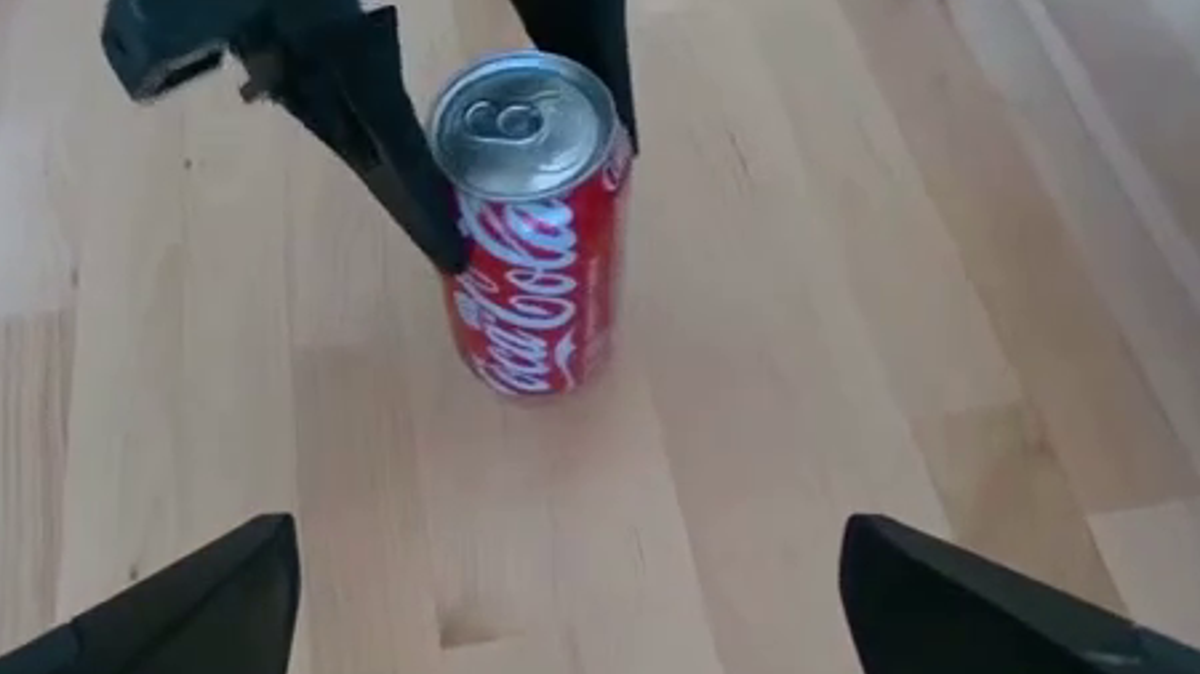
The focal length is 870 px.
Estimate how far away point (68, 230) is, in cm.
40.0
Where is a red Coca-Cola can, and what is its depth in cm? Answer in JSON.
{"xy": [529, 131], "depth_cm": 24.7}
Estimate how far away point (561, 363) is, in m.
0.31
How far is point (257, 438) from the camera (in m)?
0.35
